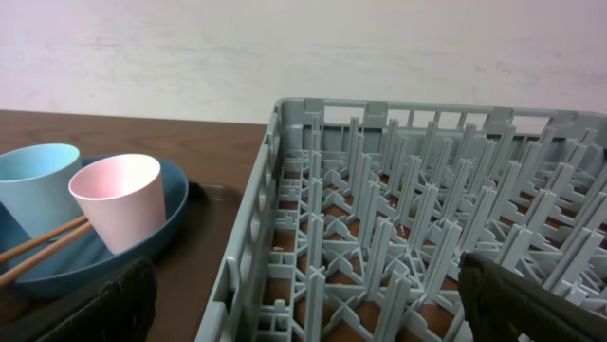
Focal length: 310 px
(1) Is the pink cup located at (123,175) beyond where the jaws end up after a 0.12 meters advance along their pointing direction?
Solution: Yes.
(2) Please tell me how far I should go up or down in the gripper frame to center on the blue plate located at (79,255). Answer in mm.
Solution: 134 down
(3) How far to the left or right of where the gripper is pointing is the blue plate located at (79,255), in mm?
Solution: 224 to the left
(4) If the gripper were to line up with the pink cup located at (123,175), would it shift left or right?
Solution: left
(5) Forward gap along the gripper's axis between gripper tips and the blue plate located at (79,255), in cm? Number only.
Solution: 17.0
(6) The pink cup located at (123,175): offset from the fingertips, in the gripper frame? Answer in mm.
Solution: 181 to the left, 62 down, 206 forward
